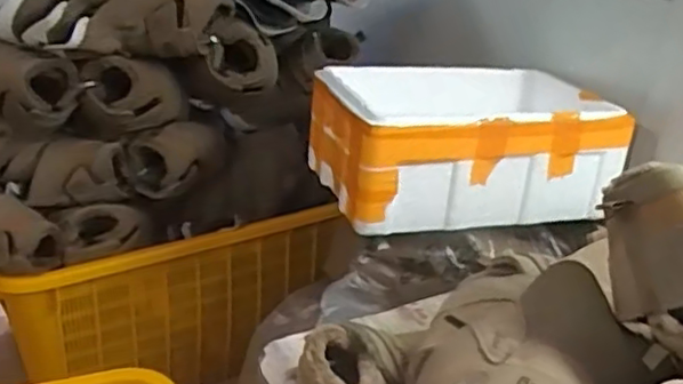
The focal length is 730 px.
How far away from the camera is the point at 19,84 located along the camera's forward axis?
1102 mm

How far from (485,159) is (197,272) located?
67.0 centimetres

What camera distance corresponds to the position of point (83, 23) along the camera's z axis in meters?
1.073

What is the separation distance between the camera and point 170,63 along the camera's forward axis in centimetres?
123.3

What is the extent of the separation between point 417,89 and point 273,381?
23.84 inches

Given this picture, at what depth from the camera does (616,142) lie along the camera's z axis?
1.037 meters

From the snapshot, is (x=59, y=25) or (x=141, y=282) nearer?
(x=59, y=25)

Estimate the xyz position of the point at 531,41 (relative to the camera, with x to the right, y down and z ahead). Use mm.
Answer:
(369, -291, 1406)

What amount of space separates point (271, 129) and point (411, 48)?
325mm

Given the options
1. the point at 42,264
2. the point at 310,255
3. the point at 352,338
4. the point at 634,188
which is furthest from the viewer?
the point at 310,255

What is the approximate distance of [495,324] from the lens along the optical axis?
0.611m

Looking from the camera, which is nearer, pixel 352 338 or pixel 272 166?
pixel 352 338

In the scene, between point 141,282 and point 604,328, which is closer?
point 604,328

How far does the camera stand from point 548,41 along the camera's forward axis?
1400 mm

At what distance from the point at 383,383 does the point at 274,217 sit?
0.830m

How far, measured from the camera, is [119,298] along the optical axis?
132.7 centimetres

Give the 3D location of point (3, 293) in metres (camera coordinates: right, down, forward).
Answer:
(-0.567, 0.170, 1.218)

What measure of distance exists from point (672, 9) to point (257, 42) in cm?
62.1

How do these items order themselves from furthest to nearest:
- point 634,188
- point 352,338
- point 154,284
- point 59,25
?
1. point 154,284
2. point 59,25
3. point 352,338
4. point 634,188

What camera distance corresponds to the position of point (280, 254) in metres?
1.492

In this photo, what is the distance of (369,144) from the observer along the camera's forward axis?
3.030ft

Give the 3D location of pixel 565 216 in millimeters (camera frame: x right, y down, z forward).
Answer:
(336, 37, 1084)

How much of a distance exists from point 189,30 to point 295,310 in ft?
1.543
